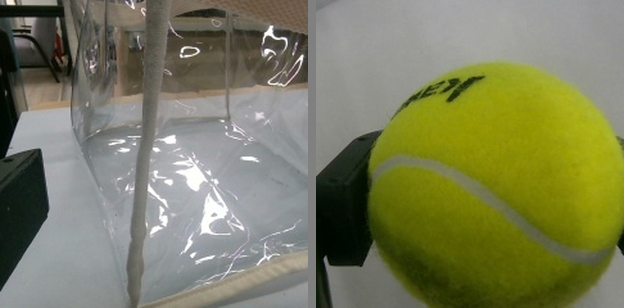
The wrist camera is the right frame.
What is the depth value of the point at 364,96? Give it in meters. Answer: 0.150
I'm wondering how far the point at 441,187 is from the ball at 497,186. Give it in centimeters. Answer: 1.2
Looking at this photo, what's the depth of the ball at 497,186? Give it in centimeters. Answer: 5.6
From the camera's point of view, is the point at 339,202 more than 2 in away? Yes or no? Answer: yes
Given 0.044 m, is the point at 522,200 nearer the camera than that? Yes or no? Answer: no
